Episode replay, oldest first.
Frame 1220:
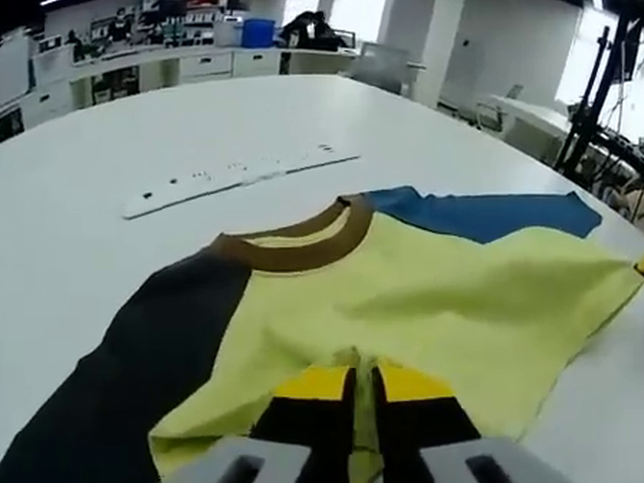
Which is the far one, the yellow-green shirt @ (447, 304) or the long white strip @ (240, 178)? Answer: the long white strip
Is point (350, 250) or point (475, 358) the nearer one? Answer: point (475, 358)
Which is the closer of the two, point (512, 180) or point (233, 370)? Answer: point (233, 370)
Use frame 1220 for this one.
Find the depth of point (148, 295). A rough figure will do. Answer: 17 centimeters
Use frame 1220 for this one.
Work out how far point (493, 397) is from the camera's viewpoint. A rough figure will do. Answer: 12 centimeters
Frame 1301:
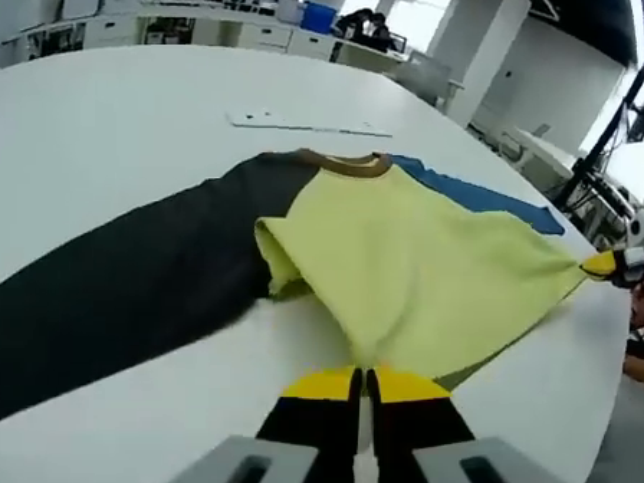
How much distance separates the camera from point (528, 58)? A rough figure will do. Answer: 326 centimeters
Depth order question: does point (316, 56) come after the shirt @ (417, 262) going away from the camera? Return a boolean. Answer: true
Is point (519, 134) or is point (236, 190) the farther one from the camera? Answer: point (519, 134)
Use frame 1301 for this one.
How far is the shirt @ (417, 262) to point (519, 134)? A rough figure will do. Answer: 227 centimeters
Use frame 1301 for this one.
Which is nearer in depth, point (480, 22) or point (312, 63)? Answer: point (312, 63)
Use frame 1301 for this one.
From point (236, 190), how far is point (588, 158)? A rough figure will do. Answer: 103 centimeters
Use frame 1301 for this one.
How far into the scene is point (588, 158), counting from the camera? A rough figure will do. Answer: 67 centimeters
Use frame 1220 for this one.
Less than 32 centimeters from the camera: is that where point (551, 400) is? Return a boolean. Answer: true
